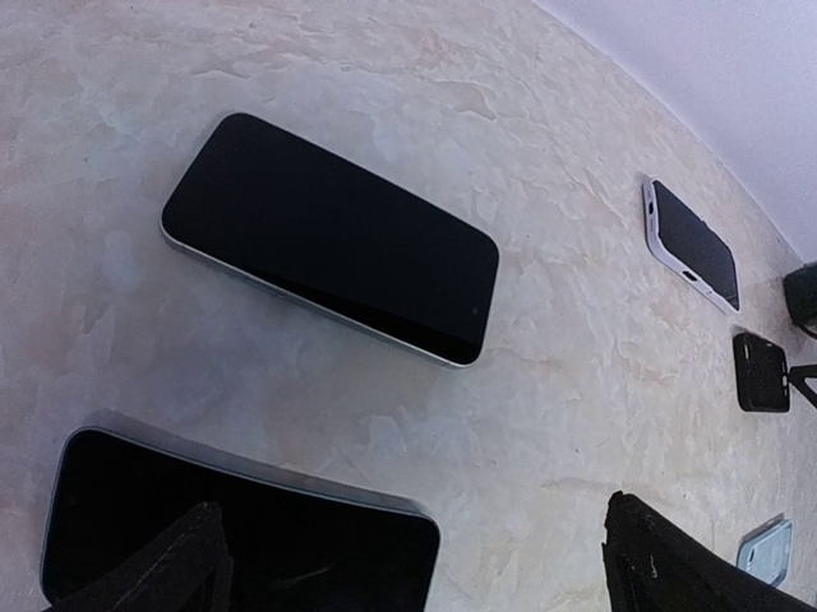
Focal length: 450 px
Q1. What lateral offset separates the dark phone at pixel (761, 369) from the gripper's fingertips? Measure in millimeters. Format: JSON Count right as positive.
A1. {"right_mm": 360}

Q2. What's the camera depth reading for the dark phone at pixel (761, 369)? Measure in millimeters. Format: JSON
A2. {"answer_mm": 361}

